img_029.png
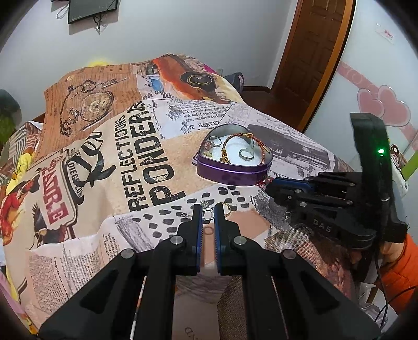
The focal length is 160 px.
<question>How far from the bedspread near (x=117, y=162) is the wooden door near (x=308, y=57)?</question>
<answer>2078 mm.</answer>
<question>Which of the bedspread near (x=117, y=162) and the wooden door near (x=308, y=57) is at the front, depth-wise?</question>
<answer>The bedspread.</answer>
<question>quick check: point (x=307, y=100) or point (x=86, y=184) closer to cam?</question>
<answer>Point (x=86, y=184).</answer>
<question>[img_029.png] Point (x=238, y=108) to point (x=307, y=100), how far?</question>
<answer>1744 mm.</answer>
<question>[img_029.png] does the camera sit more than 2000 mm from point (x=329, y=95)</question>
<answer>No.</answer>
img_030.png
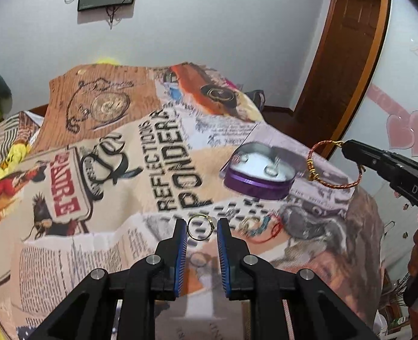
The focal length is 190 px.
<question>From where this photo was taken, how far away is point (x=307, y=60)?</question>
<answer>1686 mm.</answer>
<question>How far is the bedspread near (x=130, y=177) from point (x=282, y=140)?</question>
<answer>312 mm.</answer>
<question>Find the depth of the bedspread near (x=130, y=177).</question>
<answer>234 mm.</answer>
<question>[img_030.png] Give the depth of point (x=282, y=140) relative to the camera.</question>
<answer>378 mm.</answer>
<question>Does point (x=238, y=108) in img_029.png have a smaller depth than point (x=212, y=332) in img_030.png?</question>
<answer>No.</answer>
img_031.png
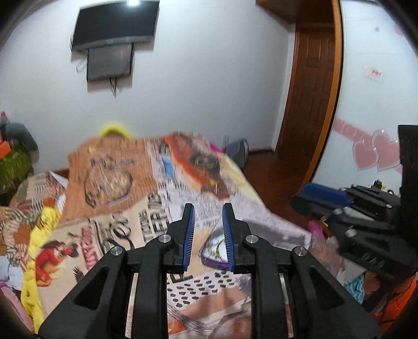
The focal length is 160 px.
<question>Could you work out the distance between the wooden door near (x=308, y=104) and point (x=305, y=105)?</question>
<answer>57 mm.</answer>
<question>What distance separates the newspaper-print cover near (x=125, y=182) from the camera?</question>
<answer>561 mm.</answer>
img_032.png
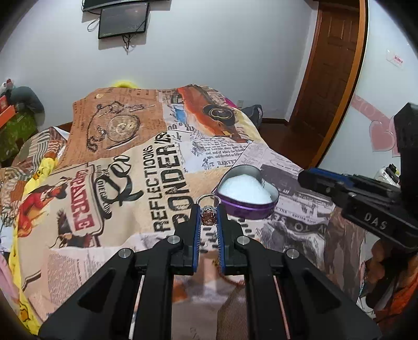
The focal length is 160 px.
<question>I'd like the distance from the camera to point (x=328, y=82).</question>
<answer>1264 mm.</answer>
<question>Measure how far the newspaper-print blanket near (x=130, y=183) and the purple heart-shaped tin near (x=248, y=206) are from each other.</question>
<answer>200 mm.</answer>
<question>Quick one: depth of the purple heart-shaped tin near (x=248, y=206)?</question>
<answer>220 mm.</answer>
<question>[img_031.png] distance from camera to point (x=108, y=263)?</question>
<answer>51 mm.</answer>
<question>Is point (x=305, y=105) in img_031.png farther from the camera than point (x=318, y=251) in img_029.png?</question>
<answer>Yes.</answer>
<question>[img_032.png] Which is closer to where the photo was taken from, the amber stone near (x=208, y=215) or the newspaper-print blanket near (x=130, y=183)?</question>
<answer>The amber stone.</answer>
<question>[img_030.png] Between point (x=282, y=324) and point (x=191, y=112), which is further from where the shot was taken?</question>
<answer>Point (x=191, y=112).</answer>
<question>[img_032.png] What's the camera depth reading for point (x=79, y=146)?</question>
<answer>424 mm.</answer>
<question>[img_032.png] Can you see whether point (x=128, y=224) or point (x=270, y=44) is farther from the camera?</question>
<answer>Point (x=270, y=44).</answer>
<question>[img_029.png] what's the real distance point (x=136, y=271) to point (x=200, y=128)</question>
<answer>250 mm.</answer>
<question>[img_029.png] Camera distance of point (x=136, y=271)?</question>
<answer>61 mm.</answer>
